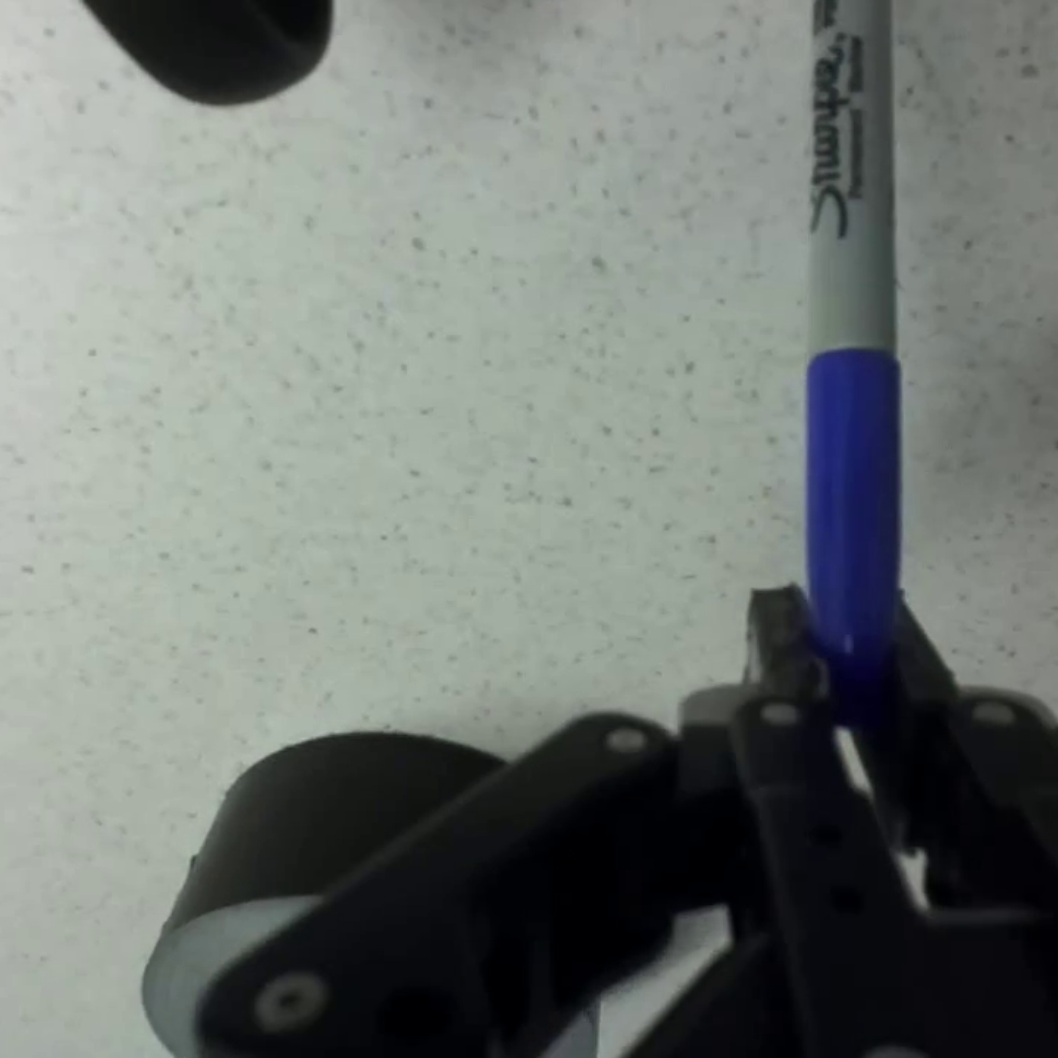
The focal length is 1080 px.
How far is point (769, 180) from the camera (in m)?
0.187
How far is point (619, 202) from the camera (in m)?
0.191
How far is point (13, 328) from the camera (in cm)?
21.6
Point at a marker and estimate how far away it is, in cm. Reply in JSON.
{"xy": [850, 181], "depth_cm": 15.1}
